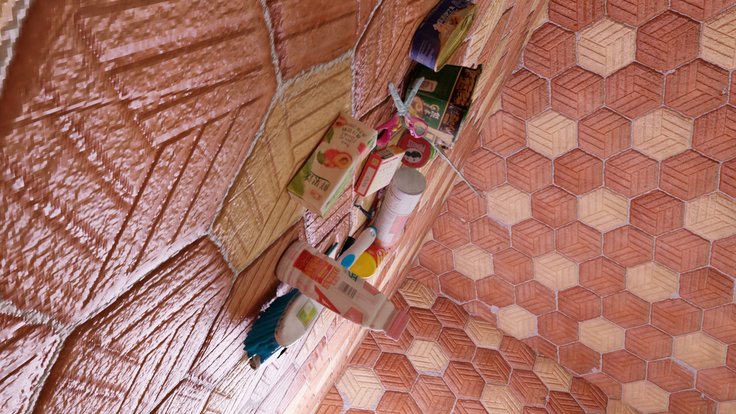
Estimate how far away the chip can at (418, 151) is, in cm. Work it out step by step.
Opposite edges: (397, 146), (432, 146)
Actual size across the line of sight ≈ 7.7 cm
Size in the image = 432 − 397 = 35 px
Focal length ≈ 530 px
Depth = focal length × actual size ÷ size in the image = 530 × 7.7 ÷ 35 = 116.6 cm
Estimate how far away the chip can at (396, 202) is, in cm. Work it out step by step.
Opposite edges: (416, 169), (376, 244)
Actual size across the line of sight ≈ 18.3 cm
Size in the image = √((416 − 376)² + (244 − 169)²) = 85 px
Depth = focal length × actual size ÷ size in the image = 530 × 18.3 ÷ 85 = 114.1 cm
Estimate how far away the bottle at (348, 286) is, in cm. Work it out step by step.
Opposite edges: (282, 254), (404, 327)
Actual size across the line of sight ≈ 20.1 cm
Size in the image = √((404 − 282)² + (327 − 254)²) = 142 px
Depth = focal length × actual size ÷ size in the image = 530 × 20.1 ÷ 142 = 75.0 cm
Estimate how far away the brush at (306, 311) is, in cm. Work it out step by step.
Opposite edges: (245, 350), (377, 232)
Actual size across the line of sight ≈ 28.3 cm
Size in the image = √((377 − 245)² + (350 − 232)²) = 177 px
Depth = focal length × actual size ÷ size in the image = 530 × 28.3 ÷ 177 = 84.7 cm
